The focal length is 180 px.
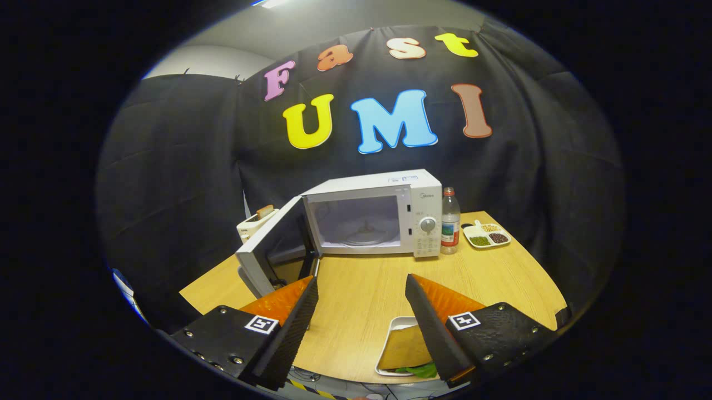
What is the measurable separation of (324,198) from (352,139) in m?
0.452

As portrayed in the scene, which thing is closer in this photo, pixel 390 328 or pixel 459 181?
pixel 390 328

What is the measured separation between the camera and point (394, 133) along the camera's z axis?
71.2 cm

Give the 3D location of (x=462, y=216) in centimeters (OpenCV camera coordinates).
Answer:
(43.2, 4.8, 69.6)

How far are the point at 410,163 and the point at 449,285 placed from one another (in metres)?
0.568

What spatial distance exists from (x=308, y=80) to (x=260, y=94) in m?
0.381

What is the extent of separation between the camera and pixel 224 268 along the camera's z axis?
21.28 inches

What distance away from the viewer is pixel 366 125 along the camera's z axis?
0.741 m

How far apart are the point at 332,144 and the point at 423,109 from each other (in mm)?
460

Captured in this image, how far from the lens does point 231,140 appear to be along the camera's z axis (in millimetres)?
902

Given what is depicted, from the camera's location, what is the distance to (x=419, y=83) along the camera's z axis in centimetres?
59.0

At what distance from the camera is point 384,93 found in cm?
66.1

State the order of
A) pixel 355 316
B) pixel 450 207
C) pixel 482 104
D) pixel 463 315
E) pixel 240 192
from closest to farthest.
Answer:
pixel 463 315 < pixel 355 316 < pixel 450 207 < pixel 482 104 < pixel 240 192

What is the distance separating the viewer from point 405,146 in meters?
0.717

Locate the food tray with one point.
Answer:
(401, 348)

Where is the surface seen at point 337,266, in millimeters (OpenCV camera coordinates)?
(-73, 210, 535)

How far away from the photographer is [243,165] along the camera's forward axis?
982 mm

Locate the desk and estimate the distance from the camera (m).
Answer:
(362, 289), 0.418 m

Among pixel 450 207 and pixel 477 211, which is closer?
pixel 450 207
